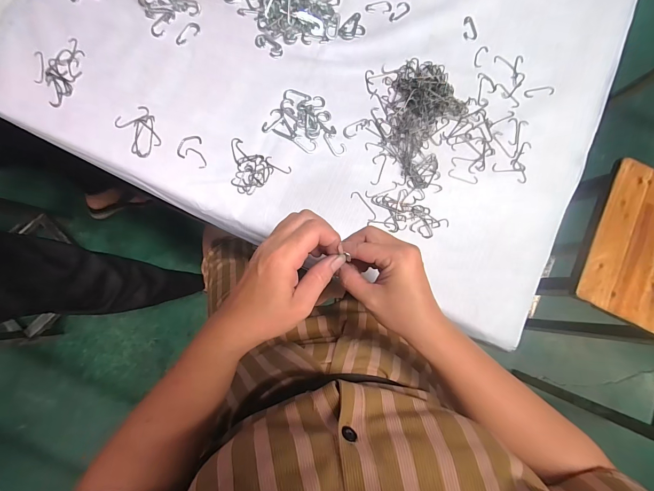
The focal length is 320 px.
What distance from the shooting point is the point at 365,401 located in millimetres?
267

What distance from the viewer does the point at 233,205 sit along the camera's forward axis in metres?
0.394

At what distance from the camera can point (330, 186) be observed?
0.409 m

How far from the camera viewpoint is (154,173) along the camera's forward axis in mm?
390

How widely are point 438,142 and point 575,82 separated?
0.216 meters

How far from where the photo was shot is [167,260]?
1.089 metres

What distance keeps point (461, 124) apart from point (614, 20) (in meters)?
0.283

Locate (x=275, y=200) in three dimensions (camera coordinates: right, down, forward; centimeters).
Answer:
(-6.6, -5.7, 39.9)

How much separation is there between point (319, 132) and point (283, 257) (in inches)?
8.95

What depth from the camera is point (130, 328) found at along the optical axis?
107.8cm

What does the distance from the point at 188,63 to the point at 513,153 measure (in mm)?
444

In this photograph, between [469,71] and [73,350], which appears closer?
[469,71]

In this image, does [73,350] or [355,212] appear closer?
[355,212]

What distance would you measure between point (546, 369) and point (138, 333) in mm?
1492

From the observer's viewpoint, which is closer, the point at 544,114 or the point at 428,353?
the point at 428,353

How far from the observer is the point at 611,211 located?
2.021ft

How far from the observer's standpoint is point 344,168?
1.351 feet

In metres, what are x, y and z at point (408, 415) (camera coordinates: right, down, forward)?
(0.064, 0.134, 0.259)

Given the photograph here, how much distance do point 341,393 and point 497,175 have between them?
0.339 meters

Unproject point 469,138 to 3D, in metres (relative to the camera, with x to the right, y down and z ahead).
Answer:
(0.189, -0.143, 0.429)

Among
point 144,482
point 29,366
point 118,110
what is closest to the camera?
point 144,482

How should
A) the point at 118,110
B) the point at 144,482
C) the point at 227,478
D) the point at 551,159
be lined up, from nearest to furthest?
the point at 227,478 → the point at 144,482 → the point at 118,110 → the point at 551,159

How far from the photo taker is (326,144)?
0.412 meters
